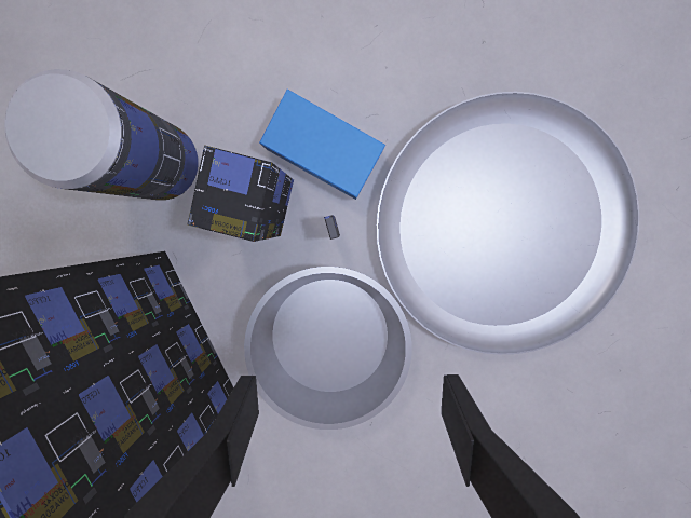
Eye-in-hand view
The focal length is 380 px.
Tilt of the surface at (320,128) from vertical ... 90 degrees
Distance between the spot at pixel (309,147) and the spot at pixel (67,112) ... 15.4 cm
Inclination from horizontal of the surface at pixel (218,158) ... 0 degrees
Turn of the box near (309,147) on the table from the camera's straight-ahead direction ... 63 degrees
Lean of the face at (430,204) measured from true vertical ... 90 degrees
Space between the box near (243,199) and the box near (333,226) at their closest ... 3.6 cm
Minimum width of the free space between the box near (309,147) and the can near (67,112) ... 5.9 cm
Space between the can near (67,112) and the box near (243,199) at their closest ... 3.9 cm
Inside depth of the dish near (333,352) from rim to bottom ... 3.6 cm
